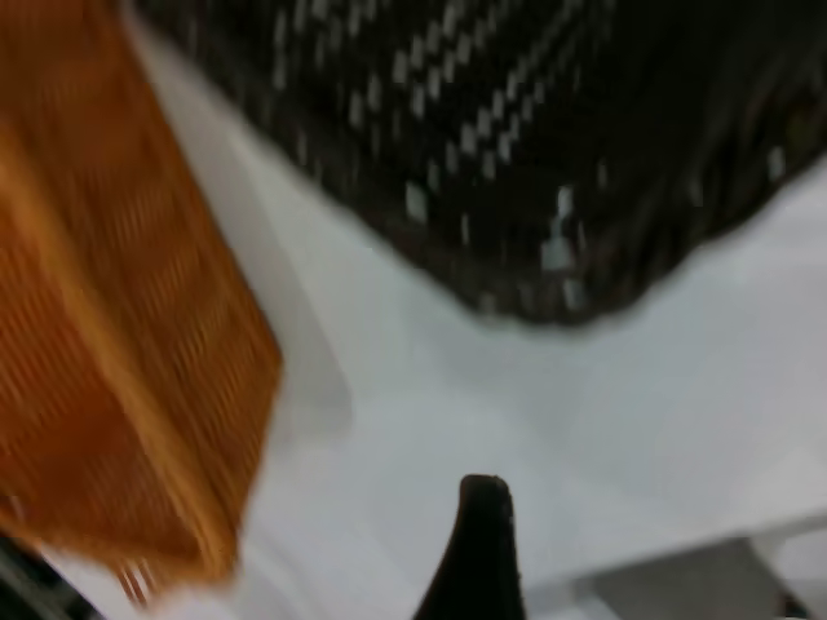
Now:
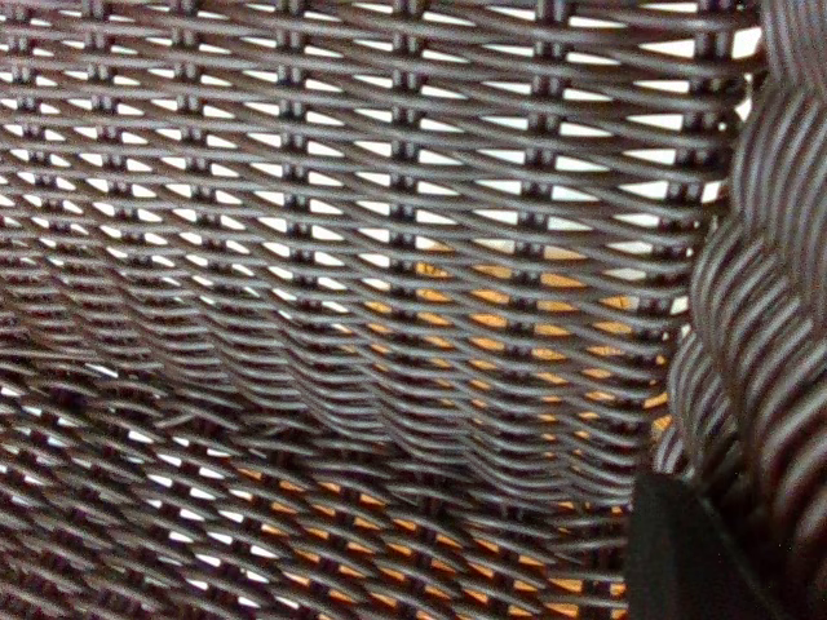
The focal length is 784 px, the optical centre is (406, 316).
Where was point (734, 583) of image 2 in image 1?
on the gripper
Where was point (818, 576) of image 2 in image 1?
on the gripper
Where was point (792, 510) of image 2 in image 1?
on the gripper
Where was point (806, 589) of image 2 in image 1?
on the gripper
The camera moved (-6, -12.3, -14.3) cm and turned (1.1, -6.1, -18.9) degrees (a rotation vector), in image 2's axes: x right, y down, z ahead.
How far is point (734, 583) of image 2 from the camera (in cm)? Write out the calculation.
Same point in image 1: it moves with the camera, so can't triangulate
Estimated depth ≈ 9.2 cm
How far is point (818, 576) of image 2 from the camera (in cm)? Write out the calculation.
Same point in image 1: it moves with the camera, so can't triangulate
Estimated depth ≈ 10.4 cm
